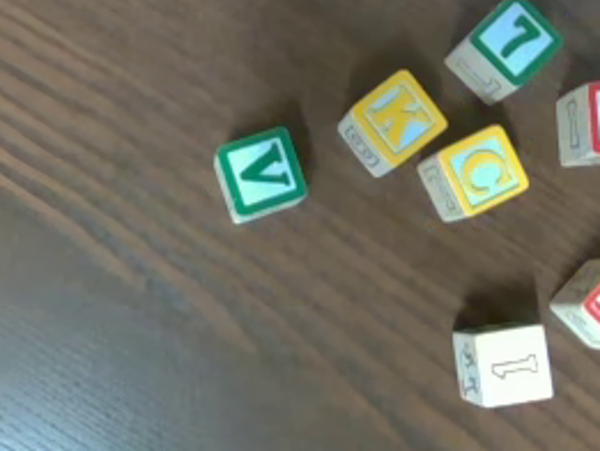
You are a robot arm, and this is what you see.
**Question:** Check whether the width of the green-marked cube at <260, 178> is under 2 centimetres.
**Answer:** no

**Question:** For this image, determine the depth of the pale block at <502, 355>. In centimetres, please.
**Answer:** 30

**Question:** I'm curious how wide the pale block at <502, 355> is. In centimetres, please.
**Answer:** 4

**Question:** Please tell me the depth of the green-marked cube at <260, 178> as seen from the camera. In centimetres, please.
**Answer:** 30

